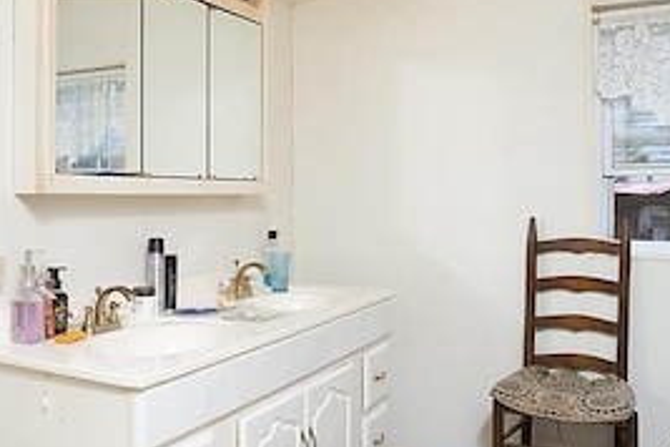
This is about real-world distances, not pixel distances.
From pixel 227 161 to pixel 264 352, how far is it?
95 centimetres

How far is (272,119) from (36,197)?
1.36 metres

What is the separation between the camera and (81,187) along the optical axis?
6.05ft

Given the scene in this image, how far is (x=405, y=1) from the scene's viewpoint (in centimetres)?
300

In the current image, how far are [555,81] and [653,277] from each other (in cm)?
83

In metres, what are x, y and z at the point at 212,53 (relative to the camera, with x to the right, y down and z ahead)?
(-0.47, -0.64, 2.48)

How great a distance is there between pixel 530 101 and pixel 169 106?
1.45 meters

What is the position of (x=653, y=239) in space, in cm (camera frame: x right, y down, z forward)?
(119, 6, 276)

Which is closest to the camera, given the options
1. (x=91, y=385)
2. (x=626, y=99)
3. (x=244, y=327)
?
(x=91, y=385)

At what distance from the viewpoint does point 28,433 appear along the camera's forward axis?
160 centimetres

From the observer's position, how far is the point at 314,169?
3.22 m

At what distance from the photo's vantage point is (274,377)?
76.2 inches

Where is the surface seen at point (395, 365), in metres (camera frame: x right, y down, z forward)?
(0.25, 0.62, 3.08)

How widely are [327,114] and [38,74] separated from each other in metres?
1.63

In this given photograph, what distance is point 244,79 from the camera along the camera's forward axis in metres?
2.71

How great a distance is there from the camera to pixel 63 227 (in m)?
1.95

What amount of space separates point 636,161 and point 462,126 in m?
0.66

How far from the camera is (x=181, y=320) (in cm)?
209

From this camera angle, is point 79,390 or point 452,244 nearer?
point 79,390

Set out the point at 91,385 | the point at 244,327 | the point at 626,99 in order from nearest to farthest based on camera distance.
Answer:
1. the point at 91,385
2. the point at 244,327
3. the point at 626,99

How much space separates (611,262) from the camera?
9.02ft
